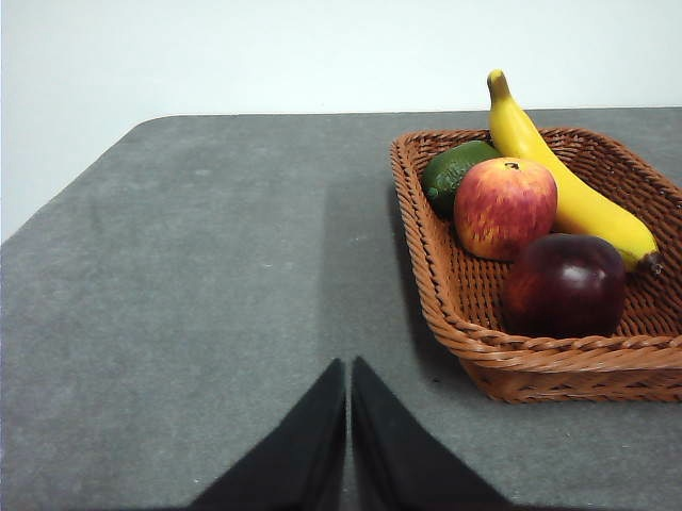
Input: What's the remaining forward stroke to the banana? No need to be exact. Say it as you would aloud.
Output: twenty-three centimetres
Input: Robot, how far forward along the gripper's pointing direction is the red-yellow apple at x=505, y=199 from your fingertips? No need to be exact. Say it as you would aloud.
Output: twenty-one centimetres
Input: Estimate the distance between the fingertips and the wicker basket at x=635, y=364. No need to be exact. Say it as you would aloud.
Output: fifteen centimetres
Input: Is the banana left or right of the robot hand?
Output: right
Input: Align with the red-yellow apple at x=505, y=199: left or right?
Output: right
